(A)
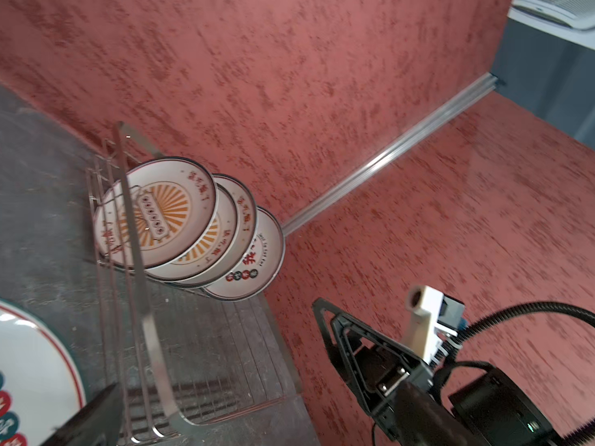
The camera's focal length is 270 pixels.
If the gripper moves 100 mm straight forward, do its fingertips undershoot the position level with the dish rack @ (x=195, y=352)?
yes
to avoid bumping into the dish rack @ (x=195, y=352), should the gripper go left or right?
right
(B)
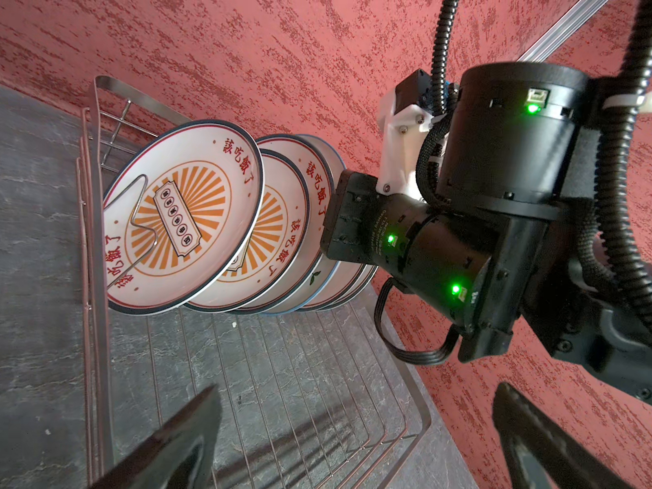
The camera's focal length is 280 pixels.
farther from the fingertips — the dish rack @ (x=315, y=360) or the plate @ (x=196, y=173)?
the dish rack
